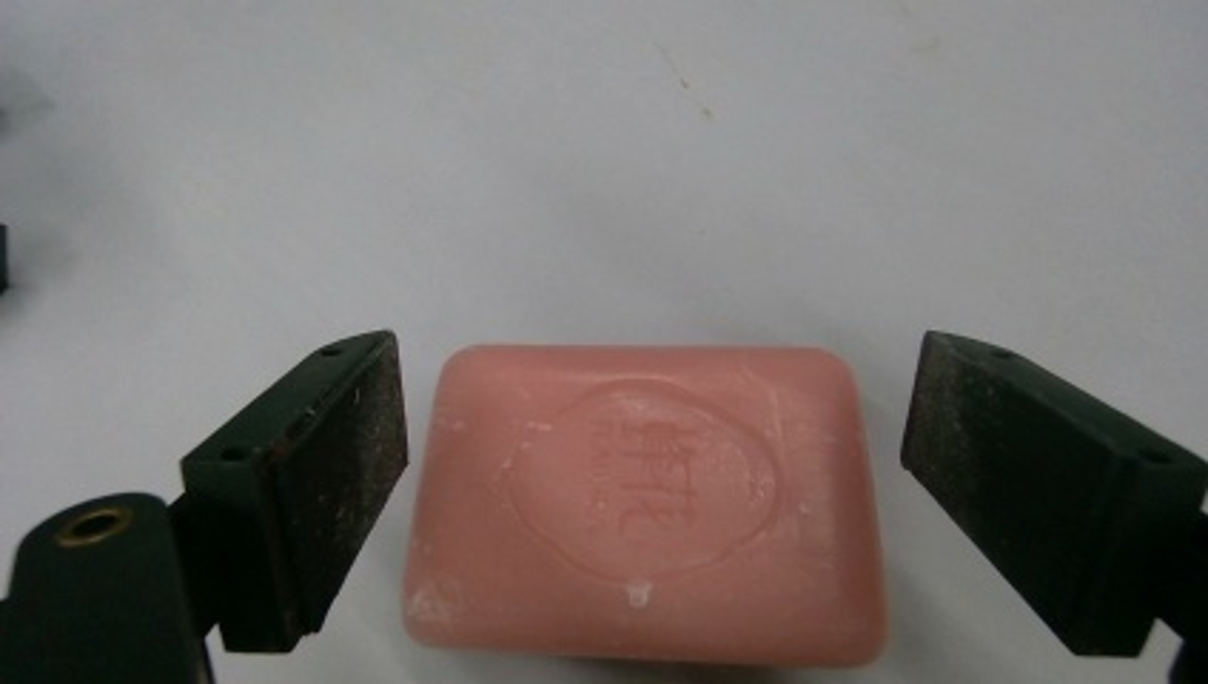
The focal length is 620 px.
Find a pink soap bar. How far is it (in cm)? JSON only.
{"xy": [648, 514], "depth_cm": 9.9}
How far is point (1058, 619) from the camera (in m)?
0.069
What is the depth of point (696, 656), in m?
0.095
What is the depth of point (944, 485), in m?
0.089
